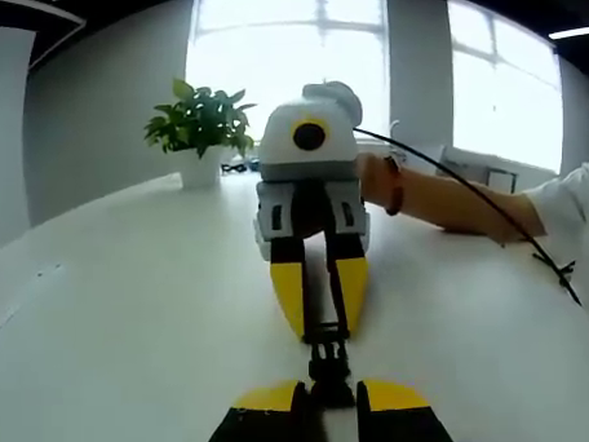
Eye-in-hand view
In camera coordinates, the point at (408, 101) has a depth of 211.3cm.
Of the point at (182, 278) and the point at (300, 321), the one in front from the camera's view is the point at (300, 321).
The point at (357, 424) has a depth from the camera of 9.7cm.
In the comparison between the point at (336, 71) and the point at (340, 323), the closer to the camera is the point at (340, 323).
